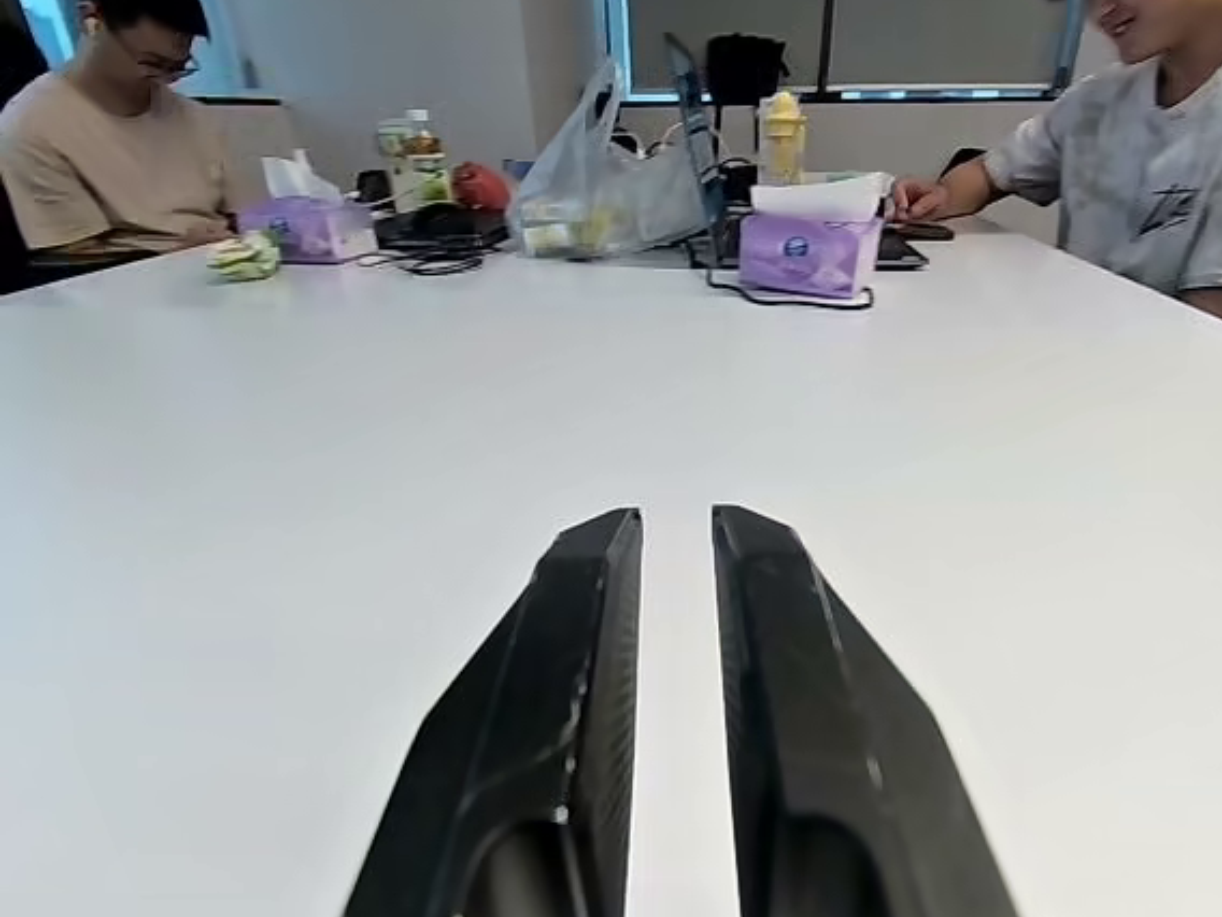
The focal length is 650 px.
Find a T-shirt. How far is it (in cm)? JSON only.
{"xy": [1216, 188], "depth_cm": 78.5}
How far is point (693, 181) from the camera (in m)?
0.800
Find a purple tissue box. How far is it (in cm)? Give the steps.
Location: (801, 257)
Opposite edges: (740, 252), (873, 260)
Size in pixels = √((873 - 740)² + (260 - 252)²) = 133 px
True size ≈ 13.2 cm
Distance from the camera = focal length · true size / size in pixels = 650 · 13.2 / 133 = 64.5 cm
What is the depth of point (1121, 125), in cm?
88.0
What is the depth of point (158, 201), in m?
1.264
